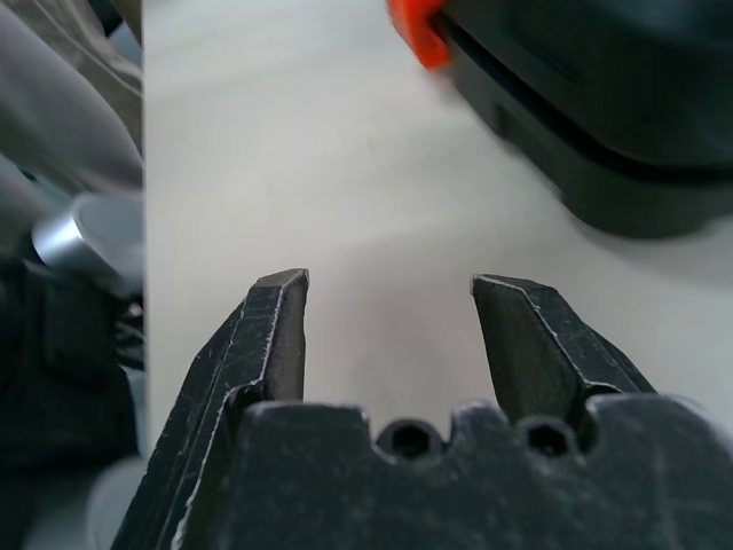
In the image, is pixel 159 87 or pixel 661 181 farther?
pixel 159 87

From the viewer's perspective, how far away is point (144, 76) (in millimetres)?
244

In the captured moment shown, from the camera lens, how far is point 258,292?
79mm

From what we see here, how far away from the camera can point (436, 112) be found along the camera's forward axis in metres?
0.17

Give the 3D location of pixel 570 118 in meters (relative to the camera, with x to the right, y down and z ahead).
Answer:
(0.055, -0.040, 0.117)

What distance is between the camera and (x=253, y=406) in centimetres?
5.6

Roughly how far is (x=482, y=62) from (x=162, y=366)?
5.53 inches

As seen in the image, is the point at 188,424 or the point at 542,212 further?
the point at 542,212

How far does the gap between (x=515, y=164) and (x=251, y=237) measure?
0.309ft

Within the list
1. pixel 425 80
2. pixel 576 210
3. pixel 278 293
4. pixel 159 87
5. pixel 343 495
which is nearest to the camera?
pixel 343 495

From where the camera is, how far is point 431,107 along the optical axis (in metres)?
0.18

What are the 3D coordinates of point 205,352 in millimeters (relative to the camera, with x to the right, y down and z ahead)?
(-24, 12, 69)

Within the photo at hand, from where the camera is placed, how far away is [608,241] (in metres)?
0.13

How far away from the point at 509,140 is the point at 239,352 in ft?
0.42

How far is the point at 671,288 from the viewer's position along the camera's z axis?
11.7 centimetres

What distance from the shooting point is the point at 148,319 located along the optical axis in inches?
5.82

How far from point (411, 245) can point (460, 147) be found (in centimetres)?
4.8

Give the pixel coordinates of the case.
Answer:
(607,103)
